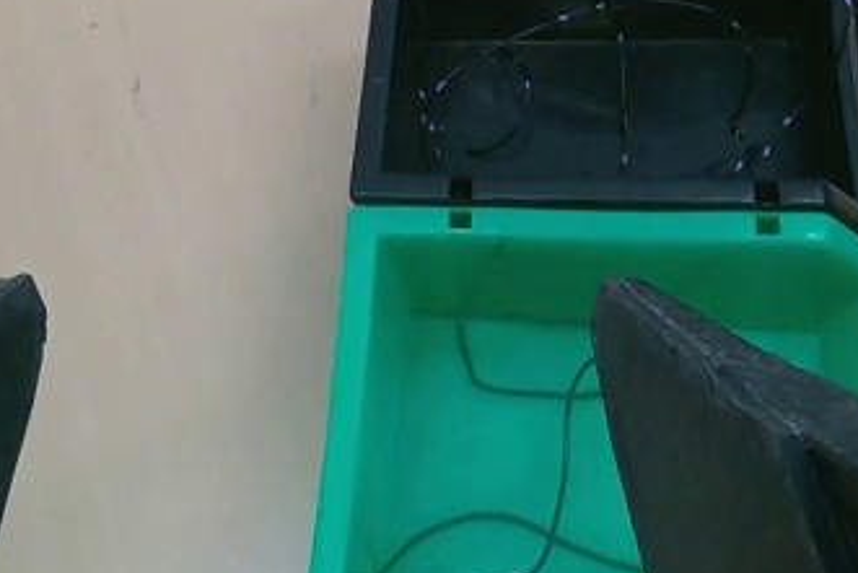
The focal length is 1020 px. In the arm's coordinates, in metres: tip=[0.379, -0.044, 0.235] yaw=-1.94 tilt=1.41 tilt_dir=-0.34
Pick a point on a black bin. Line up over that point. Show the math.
Black bin: at (587, 53)
Going straight down, the gripper lands at: (451, 550)
Offset right in the image ≈ 0.065 m
Offset up in the image ≈ 0.188 m
Image right, in the arm's axes = (cos(yaw), sin(yaw)) = (cos(-1.94), sin(-1.94)) = (-0.361, -0.933)
Image up, in the arm's axes = (-sin(yaw), cos(yaw)) = (0.933, -0.361)
Move = offset right · image right + offset up · image up = 0.065 · (-0.361, -0.933) + 0.188 · (0.933, -0.361) = (0.152, -0.129) m
Target = tip + move = (0.379, -0.044) + (0.152, -0.129) = (0.531, -0.173) m
Length of the move = √(0.152² + (-0.129)²) = 0.199 m
Lined up before the move (within 0.02 m)? 0.199 ≥ 0.02, so no
